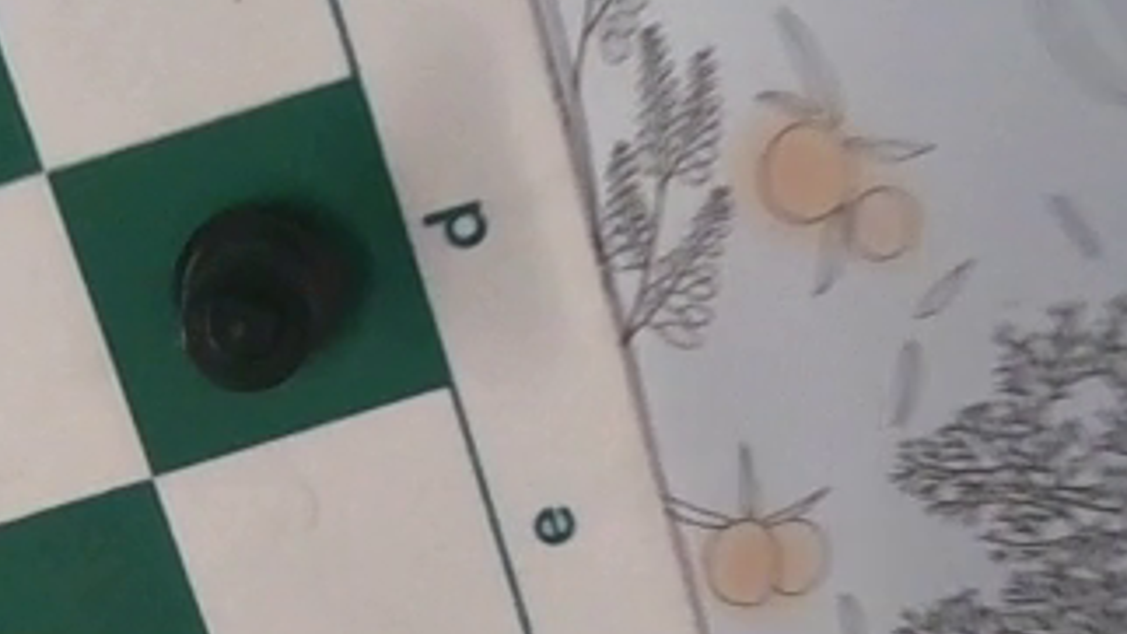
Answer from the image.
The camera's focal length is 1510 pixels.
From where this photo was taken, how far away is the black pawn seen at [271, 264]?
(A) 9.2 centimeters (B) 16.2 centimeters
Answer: (B) 16.2 centimeters
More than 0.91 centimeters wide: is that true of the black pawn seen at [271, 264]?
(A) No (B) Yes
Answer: (B) Yes
